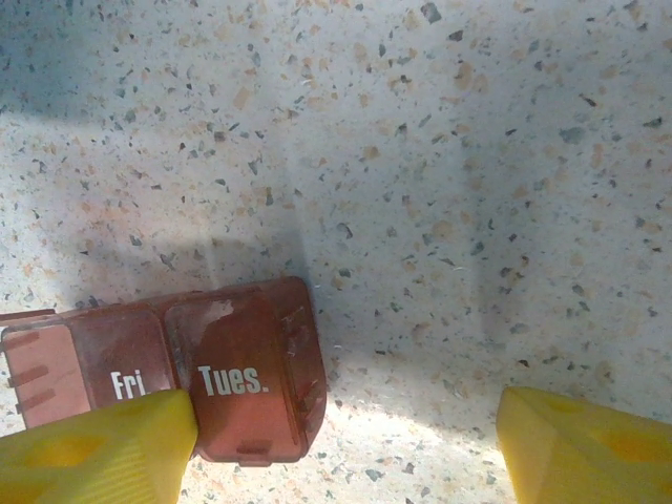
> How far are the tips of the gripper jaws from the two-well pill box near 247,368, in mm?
Roughly 24 mm
